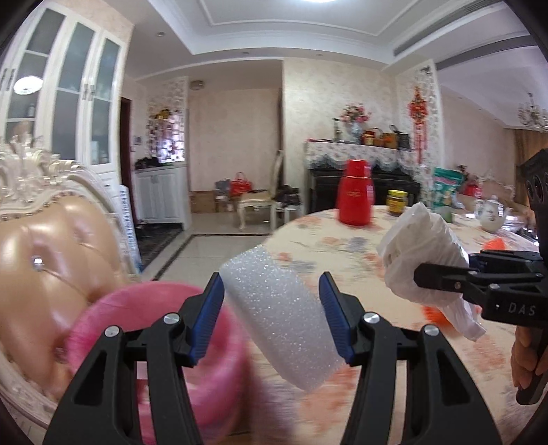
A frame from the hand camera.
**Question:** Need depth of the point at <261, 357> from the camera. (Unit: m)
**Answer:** 0.23 m

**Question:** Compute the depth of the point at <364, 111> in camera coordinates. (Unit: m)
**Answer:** 2.38 m

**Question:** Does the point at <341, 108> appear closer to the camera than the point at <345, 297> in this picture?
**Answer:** no

